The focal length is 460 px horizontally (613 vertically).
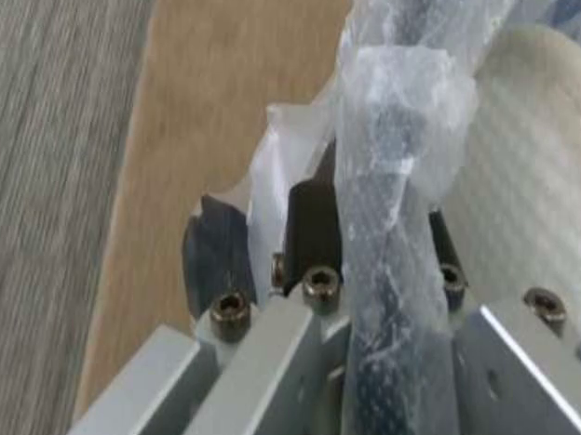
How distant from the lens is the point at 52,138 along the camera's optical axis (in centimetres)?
41.9

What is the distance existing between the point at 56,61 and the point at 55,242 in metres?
0.139

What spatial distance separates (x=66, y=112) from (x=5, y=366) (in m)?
0.173

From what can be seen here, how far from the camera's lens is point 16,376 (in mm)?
367

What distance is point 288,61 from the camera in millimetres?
458

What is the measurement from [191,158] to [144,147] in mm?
43

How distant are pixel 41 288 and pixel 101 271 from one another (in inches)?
1.89

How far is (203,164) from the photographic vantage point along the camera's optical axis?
419 millimetres

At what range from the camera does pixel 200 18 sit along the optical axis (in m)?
0.464

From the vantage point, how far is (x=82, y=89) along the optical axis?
0.434 metres

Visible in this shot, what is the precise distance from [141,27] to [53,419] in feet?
0.922

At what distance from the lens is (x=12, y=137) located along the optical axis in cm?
41.6

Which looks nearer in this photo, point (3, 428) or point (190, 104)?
point (3, 428)

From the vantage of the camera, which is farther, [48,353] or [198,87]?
[198,87]

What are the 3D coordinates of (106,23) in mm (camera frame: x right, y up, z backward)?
(-186, 148, -457)

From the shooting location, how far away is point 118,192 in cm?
40.5

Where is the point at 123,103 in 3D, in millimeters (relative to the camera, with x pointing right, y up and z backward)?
(-159, 82, -434)

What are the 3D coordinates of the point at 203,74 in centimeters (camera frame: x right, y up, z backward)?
(-8.5, 10.7, -44.5)

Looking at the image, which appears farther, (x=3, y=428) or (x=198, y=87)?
(x=198, y=87)

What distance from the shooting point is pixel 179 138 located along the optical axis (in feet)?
1.391

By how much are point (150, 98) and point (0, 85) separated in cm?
13.9
